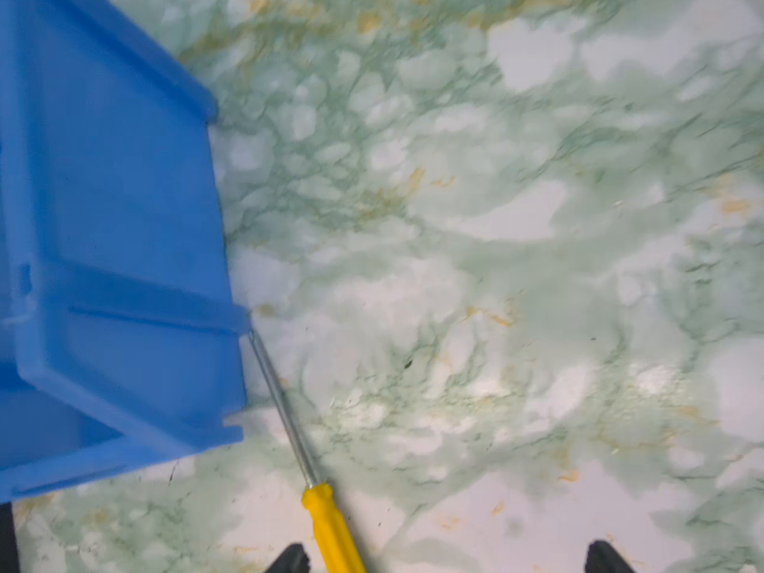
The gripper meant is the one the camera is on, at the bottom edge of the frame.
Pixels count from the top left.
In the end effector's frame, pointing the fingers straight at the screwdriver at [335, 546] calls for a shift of 44 mm left and 95 mm down.
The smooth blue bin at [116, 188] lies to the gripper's left.
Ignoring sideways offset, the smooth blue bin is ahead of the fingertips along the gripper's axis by 132 mm.
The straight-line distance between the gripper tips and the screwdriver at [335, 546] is 132 mm.
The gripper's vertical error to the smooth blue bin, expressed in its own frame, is 63 mm up.
